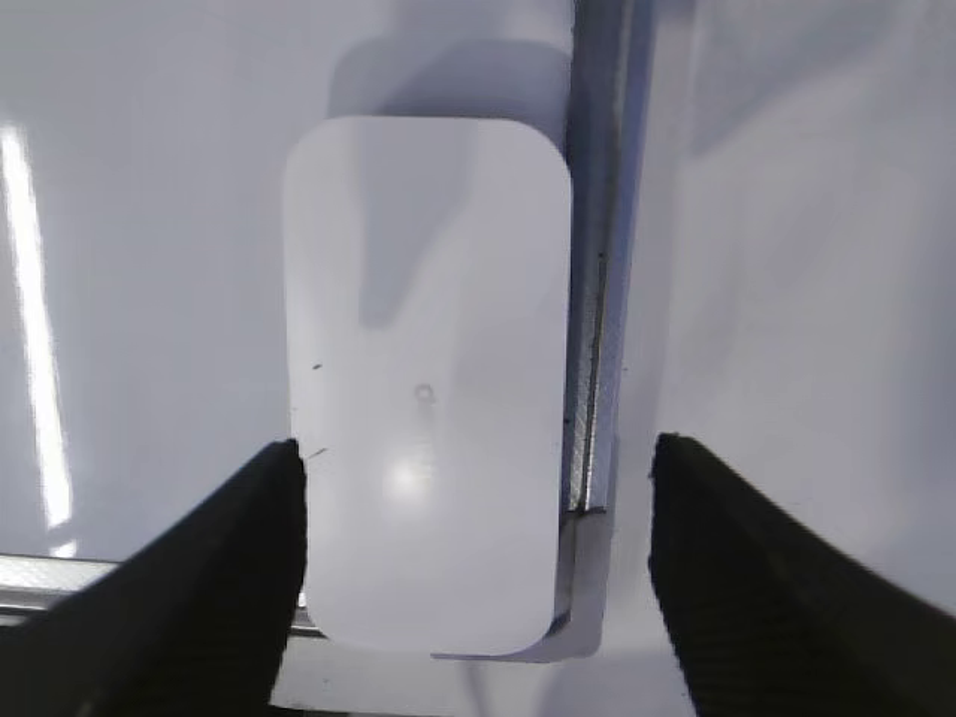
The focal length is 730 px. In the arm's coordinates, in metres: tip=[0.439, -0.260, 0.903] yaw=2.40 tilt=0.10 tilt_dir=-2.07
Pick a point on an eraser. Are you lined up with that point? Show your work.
Eraser: pixel (430, 383)
Going straight down, the gripper lands at: (475, 382)
Gap right in the image ≈ -0.010 m
Gap up in the image ≈ -0.001 m
Image right, in the arm's axes = (cos(yaw), sin(yaw)) = (cos(2.40), sin(2.40)) = (-0.737, 0.675)
Image up, in the arm's axes = (-sin(yaw), cos(yaw)) = (-0.675, -0.737)
Move = gap right × image right + gap up × image up = -0.010 × (-0.737, 0.675) + (-0.001) × (-0.675, -0.737) = (0.008, -0.006) m
New position = tip + move = (0.439, -0.260) + (0.008, -0.006) = (0.447, -0.266) m
Length of the move = √(0.008² + (-0.006)²) = 0.010 m
Lined up (within 0.02 m)? 0.010 < 0.02, so yes
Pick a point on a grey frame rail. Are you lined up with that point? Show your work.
Grey frame rail: pixel (596, 299)
Going straight down, the gripper lands at: (475, 382)
Gap right in the image ≈ 0.031 m
Gap up in the image ≈ 0.011 m
Image right, in the arm's axes = (cos(yaw), sin(yaw)) = (cos(2.40), sin(2.40)) = (-0.737, 0.675)
Image up, in the arm's axes = (-sin(yaw), cos(yaw)) = (-0.675, -0.737)
Move = gap right × image right + gap up × image up = 0.031 × (-0.737, 0.675) + 0.011 × (-0.675, -0.737) = (-0.030, 0.013) m
New position = tip + move = (0.439, -0.260) + (-0.030, 0.013) = (0.409, -0.247) m
Length of the move = √((-0.030)² + 0.013²) = 0.033 m
Lined up (within 0.02 m)? 0.033 ≥ 0.02, so no
